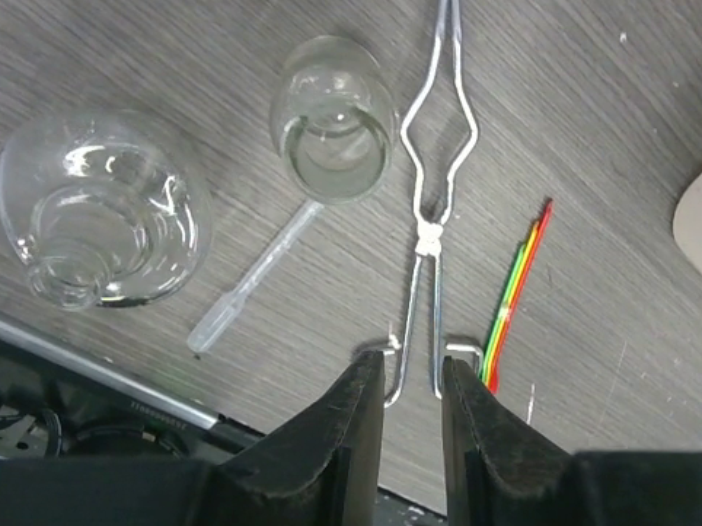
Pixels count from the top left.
(1) Need to know: does aligning with the stick at (517, 290) require a leftward move of the jaws? Answer yes or no.
Solution: No.
(2) What forward distance along the gripper's axis separates the fingertips from the stick at (517, 290), in millimetres?
Solution: 117
